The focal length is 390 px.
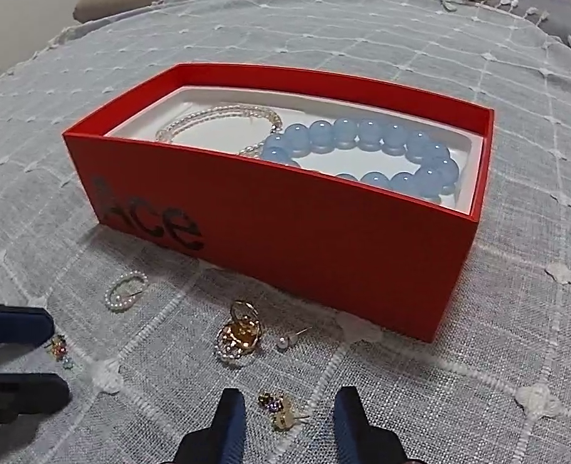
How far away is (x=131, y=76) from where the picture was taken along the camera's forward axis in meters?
0.40

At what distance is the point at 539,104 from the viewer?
296 mm

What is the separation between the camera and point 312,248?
12.9cm

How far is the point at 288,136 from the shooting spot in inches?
6.31

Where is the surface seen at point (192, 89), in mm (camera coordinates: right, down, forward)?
(-55, -87, 218)

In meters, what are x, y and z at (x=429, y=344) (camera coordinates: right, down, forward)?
(0.052, 0.039, 0.128)

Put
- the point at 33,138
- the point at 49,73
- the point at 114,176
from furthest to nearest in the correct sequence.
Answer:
the point at 49,73 → the point at 33,138 → the point at 114,176

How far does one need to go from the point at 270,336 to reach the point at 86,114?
31.2cm

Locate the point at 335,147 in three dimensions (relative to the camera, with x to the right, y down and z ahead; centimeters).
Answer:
(2.0, -3.6, 15.8)

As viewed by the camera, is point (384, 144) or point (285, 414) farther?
point (384, 144)

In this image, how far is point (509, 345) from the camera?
0.12 meters

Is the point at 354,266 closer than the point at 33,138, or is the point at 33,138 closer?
the point at 354,266

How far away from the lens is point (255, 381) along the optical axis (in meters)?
0.12

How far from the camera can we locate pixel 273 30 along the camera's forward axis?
47.1 cm

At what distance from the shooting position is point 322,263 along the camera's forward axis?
0.431ft

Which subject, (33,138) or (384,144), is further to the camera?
(33,138)

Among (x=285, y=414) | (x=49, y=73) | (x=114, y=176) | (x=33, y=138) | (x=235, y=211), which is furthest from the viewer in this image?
(x=49, y=73)

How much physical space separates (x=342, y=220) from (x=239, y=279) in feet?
0.20

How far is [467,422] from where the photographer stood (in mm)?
104

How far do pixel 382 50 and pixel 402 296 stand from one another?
35.1 centimetres

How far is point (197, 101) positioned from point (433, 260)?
165 millimetres

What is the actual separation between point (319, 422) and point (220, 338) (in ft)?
0.16

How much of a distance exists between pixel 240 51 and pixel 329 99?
0.882 feet
